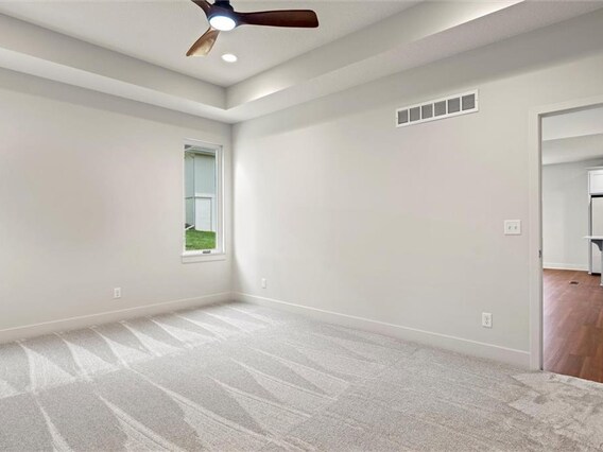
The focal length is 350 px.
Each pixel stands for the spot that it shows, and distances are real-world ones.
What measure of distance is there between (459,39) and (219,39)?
2262 millimetres

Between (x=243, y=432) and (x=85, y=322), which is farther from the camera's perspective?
(x=85, y=322)

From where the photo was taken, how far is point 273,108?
477 cm

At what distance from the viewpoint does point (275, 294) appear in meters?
4.93

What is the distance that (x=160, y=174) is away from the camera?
478 centimetres

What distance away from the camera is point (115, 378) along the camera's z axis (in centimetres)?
276

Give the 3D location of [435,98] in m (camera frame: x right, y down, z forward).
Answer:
(1.31, -1.25, 3.40)

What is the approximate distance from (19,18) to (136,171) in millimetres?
1830

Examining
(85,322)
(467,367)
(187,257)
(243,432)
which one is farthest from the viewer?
(187,257)

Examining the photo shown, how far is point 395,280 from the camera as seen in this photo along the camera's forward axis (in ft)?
12.1

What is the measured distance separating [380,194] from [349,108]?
1099mm

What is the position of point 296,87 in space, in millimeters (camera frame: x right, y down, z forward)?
(-54, -1585, 4001)

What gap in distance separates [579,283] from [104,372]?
322 inches

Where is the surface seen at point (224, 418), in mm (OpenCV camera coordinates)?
(-479, 1201, 2186)

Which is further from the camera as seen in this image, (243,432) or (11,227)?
(11,227)

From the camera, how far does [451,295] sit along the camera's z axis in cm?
332

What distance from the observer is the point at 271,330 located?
393cm

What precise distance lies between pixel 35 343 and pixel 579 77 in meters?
5.41

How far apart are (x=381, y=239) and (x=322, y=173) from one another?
115cm

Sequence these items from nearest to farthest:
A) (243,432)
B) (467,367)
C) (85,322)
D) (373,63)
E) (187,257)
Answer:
1. (243,432)
2. (467,367)
3. (373,63)
4. (85,322)
5. (187,257)

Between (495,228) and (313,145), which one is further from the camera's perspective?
(313,145)

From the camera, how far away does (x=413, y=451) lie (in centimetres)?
185

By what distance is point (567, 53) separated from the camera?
2715 millimetres
